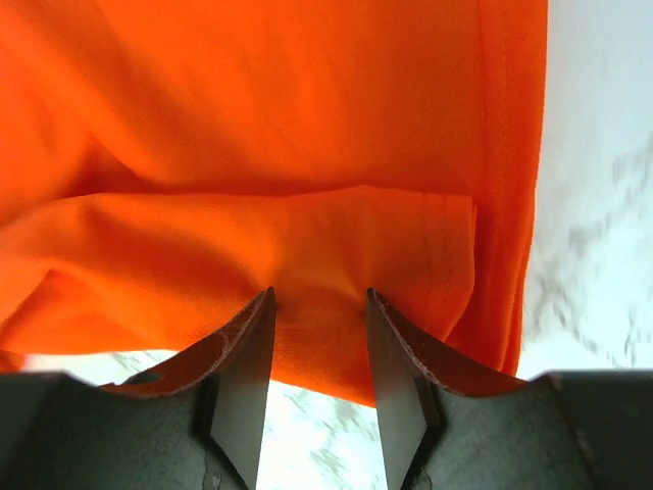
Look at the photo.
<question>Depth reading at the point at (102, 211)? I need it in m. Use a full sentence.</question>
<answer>Relative to the camera, the point at (102, 211) sits at a depth of 0.158 m.</answer>
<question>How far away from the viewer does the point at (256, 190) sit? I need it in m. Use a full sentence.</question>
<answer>Looking through the camera, the point at (256, 190) is about 0.148 m away.</answer>
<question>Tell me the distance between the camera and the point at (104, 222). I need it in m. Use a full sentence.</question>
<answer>In this image, the depth of the point at (104, 222) is roughly 0.158 m.</answer>
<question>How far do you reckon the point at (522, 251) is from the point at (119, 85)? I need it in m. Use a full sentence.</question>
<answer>The estimated distance from the point at (119, 85) to the point at (522, 251) is 0.150 m.</answer>
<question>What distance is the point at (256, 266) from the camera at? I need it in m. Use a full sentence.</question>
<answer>The point at (256, 266) has a depth from the camera of 0.152 m.</answer>
